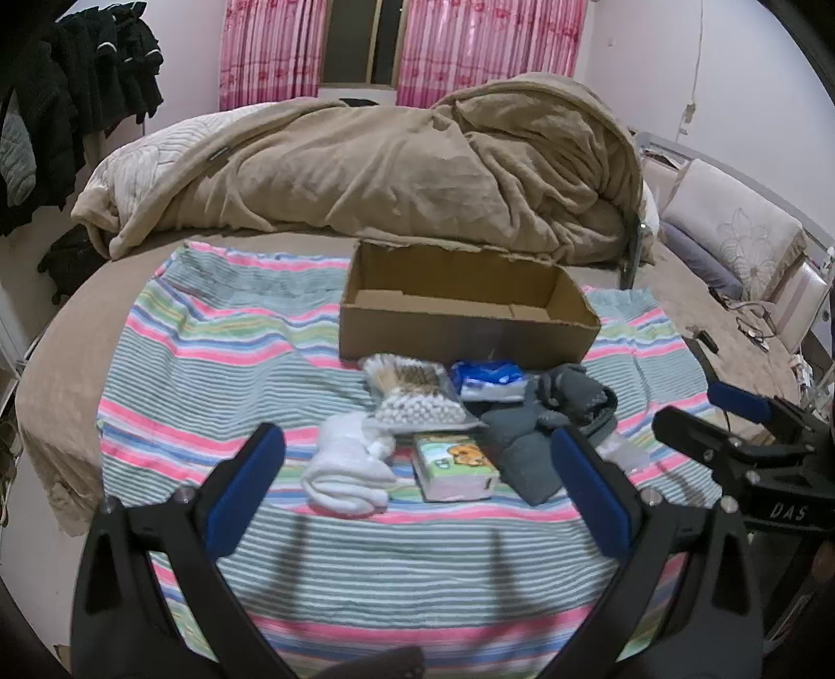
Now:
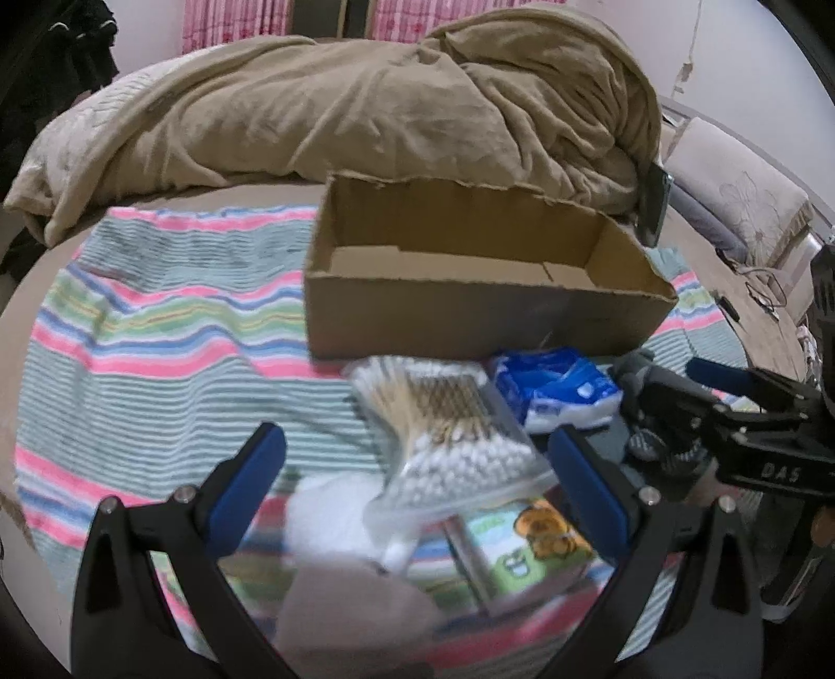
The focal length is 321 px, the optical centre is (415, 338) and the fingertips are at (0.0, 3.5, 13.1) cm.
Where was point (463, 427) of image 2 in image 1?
[420, 388]
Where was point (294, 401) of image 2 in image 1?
[329, 377]
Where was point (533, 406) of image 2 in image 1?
[465, 383]
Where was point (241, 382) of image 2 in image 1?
[296, 365]
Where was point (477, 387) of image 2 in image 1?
[435, 374]
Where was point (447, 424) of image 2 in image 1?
[412, 385]
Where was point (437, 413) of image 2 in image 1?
[407, 381]
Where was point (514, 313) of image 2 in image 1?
[465, 333]
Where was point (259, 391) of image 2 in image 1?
[308, 371]
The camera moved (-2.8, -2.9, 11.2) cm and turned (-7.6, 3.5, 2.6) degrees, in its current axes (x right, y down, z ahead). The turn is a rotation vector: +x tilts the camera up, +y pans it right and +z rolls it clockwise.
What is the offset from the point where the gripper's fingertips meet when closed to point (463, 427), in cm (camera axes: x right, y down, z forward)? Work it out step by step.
Same point in image 1: (420, 388)
Lens distortion: small
Without the rotation = (420, 388) rotated by (7.6, -3.5, -2.6) degrees = (402, 345)
Disparity in y = 345 - 427 = -82 px
Pixels from centre = 345 - 338 = 7 px
Depth = (focal length · move down - pixels from centre · move ahead) / disparity = (321 · (-2.9) - 7 · 11.2) / (-82) = (-930.9 - 78.4) / (-82) = -1009.3 / (-82) = 12.3 cm
Right of the camera ≈ 1.9 cm
Down from the camera ≈ 3.6 cm
Offset = (right, down, depth) - fingertips = (1.9, 3.6, 12.3) - (0.0, 3.5, 13.1) = (1.9, 0.1, -0.8) cm
Between the fingers? yes
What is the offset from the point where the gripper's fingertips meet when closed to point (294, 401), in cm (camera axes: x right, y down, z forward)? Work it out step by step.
Same point in image 1: (329, 377)
Lens distortion: small
Without the rotation = (329, 377) rotated by (7.6, -3.5, -2.6) degrees = (309, 339)
Disparity in y = 339 - 401 = -62 px
Pixels from centre = 339 - 338 = 1 px
Depth = (focal length · move down - pixels from centre · move ahead) / disparity = (321 · (-2.9) - 1 · 11.2) / (-62) = (-930.9 - 11.2) / (-62) = -942.1 / (-62) = 15.2 cm
Right of the camera ≈ -6.1 cm
Down from the camera ≈ 3.2 cm
Offset = (right, down, depth) - fingertips = (-6.1, 3.2, 15.2) - (0.0, 3.5, 13.1) = (-6.1, -0.3, 2.1) cm
Between the fingers? no
